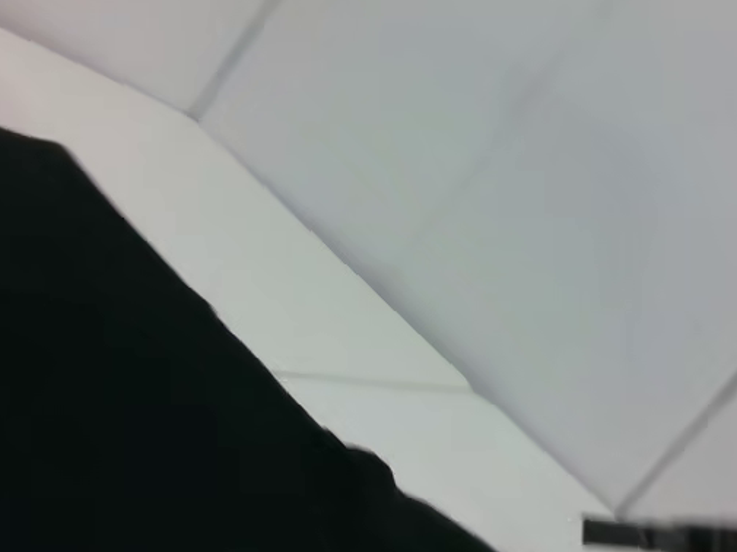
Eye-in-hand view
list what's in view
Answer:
pale panelled surface, big black shape, small dark piece at lower right
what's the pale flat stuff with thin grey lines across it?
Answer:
looks like tiles or panels
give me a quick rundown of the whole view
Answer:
Most of the frame is a pale, flat surface split into panels or tiles by thin grey lines. A large black shape with an uneven edge fills the lower left, too dark to identify. A small dark piece pokes in at the lower right.
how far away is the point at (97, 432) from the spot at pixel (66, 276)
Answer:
149 mm
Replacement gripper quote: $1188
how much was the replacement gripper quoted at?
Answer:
$1188
